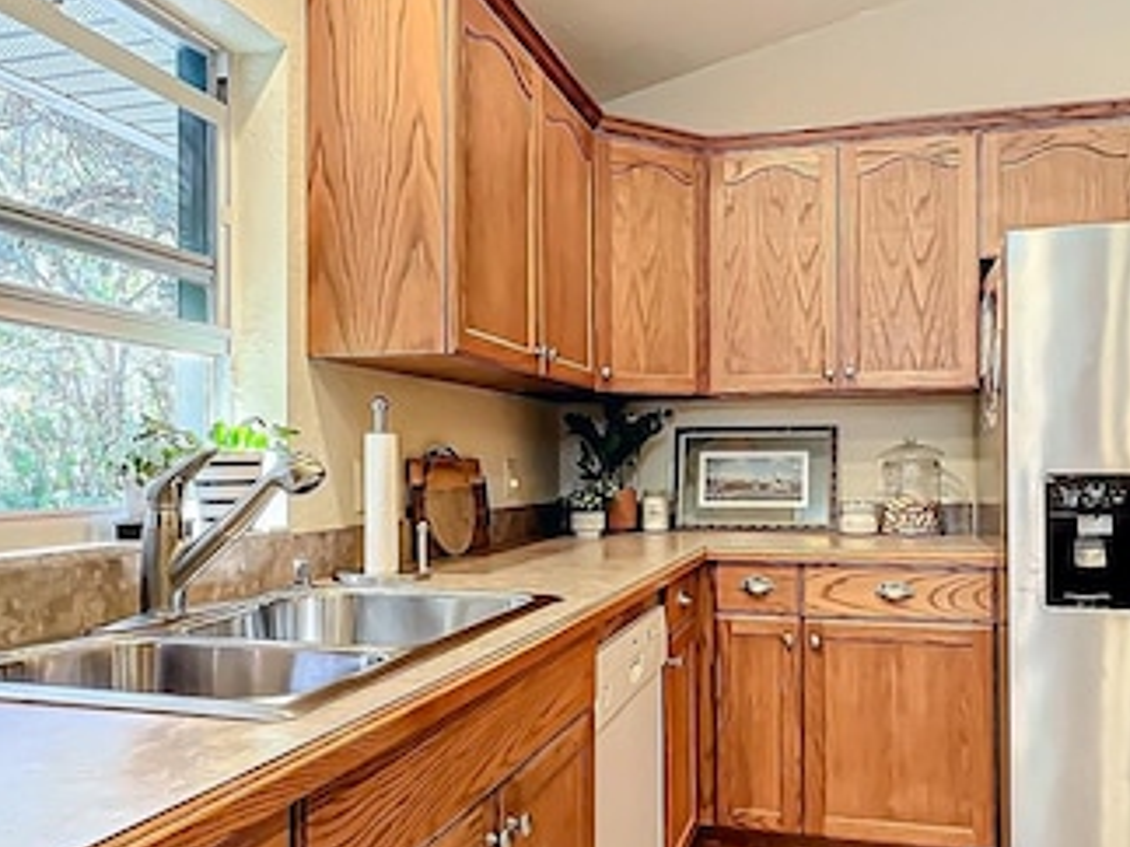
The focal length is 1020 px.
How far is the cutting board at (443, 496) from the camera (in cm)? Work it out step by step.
Edges: (448, 448), (448, 558)
Actual size ≈ 28.8 cm
Size in pixels = 558 - 448 = 110 px
Distance from the camera = focal length * actual size / size in pixels = 1020 * 28.8 / 110 = 267.1 cm
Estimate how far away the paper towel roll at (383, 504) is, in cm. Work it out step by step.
Edges: (383, 431), (383, 578)
Actual size ≈ 30.9 cm
Size in pixels = 578 - 431 = 147 px
Distance from the camera = focal length * actual size / size in pixels = 1020 * 30.9 / 147 = 214.4 cm
